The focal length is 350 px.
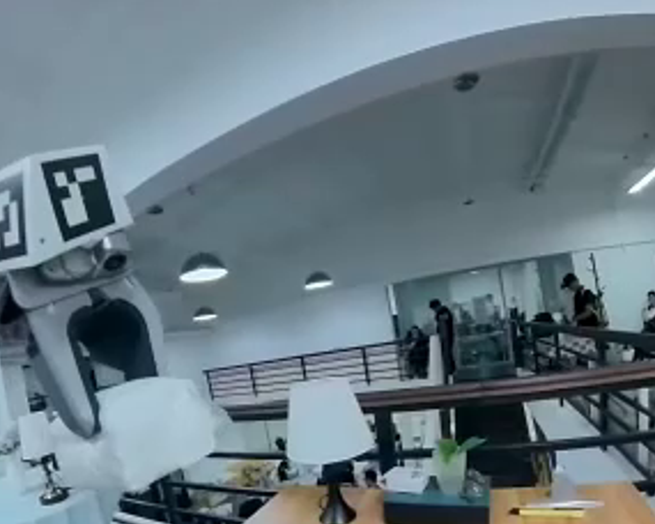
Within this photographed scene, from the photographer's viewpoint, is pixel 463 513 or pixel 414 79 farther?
pixel 414 79

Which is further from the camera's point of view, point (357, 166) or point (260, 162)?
point (357, 166)

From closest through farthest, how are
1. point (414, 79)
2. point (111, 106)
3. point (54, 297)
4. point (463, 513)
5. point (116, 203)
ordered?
point (54, 297) → point (116, 203) → point (463, 513) → point (414, 79) → point (111, 106)

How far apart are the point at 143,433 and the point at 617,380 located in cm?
125.8

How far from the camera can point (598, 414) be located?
2.264 m

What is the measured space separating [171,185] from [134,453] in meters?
1.826

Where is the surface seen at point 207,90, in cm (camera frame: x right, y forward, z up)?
(-55.0, 164.5, 84.6)

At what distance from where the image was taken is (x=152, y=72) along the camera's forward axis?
6.172 ft

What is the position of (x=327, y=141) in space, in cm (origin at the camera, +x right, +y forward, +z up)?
(0.7, 423.0, 142.7)

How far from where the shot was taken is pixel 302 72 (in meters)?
1.432

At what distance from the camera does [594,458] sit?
1955mm

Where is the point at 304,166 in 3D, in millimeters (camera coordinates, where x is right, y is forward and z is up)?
(-286, 4625, 1234)

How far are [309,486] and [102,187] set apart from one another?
40.85 inches

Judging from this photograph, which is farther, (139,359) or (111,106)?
(111,106)

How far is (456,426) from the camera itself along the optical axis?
4868 mm

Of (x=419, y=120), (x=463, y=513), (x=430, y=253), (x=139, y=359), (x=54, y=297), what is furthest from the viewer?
(x=430, y=253)

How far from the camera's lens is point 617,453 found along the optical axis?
1.802 m

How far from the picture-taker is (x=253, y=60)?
1561 millimetres

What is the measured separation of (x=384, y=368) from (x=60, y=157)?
248.99 inches

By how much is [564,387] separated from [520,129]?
14.195ft

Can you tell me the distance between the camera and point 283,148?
416.6 cm

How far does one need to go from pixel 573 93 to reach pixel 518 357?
160.07 inches

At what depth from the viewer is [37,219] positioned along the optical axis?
17.0cm
